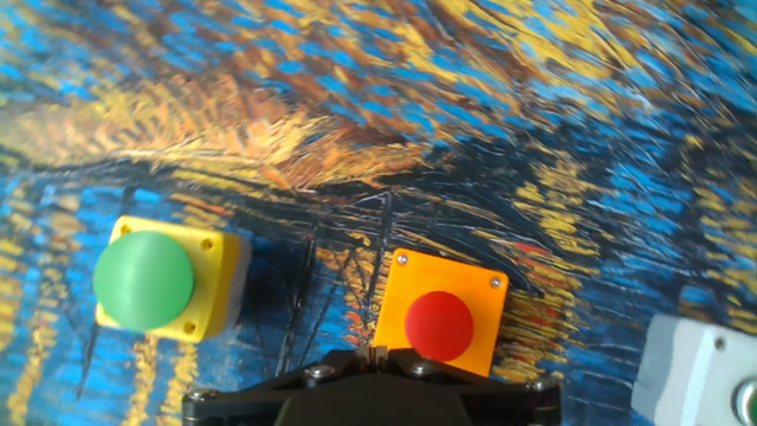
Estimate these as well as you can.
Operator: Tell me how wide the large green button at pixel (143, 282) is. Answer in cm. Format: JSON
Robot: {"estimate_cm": 5.9}
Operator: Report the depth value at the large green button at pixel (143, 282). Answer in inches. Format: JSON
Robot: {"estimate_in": 12.3}
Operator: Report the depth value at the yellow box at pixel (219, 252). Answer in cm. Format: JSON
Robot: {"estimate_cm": 33.6}
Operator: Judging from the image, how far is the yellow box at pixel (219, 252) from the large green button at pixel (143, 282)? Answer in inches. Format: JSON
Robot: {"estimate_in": 1.8}
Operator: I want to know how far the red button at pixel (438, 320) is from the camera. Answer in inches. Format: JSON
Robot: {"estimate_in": 11.9}
